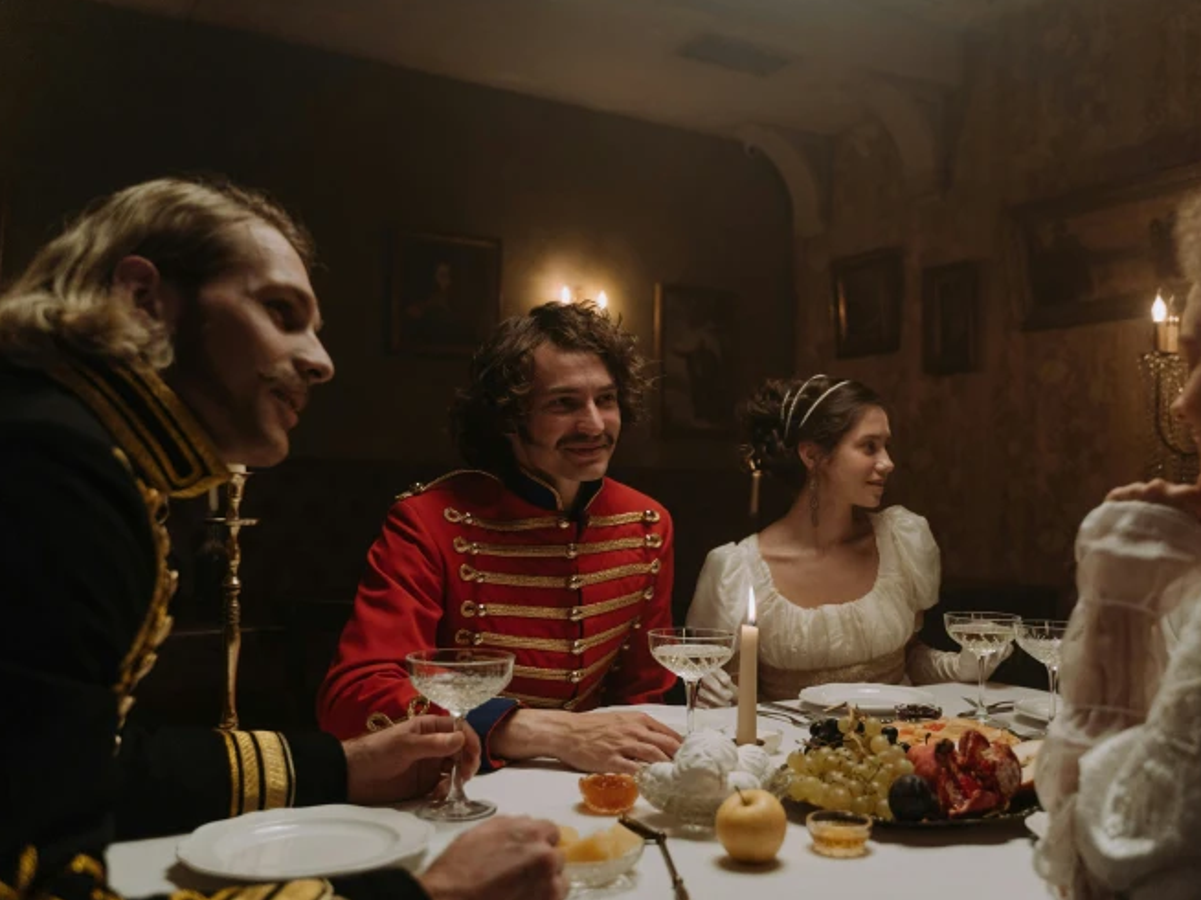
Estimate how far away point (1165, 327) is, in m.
3.93
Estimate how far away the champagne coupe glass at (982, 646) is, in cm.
211.1
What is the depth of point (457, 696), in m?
1.54
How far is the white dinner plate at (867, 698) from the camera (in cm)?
224.8
